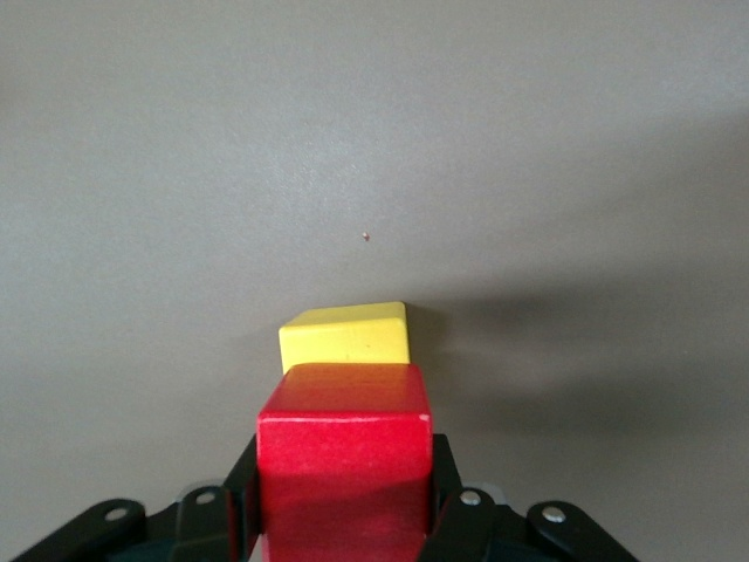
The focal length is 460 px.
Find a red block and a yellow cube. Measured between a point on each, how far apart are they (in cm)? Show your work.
Red block: at (344, 430), depth ~ 12.5 cm
Yellow cube: at (363, 333), depth ~ 16.6 cm
Difference in the image plane ~ 2.3 cm
Depth difference = 16.6 - 12.5 = 4.1 cm
Distance = sqrt(difference in the image plane**2 + depth difference**2) = sqrt(2.3**2 + 4.1**2) = 4.7 cm
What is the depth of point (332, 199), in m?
0.206
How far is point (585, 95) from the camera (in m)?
0.193
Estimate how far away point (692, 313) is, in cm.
20.2
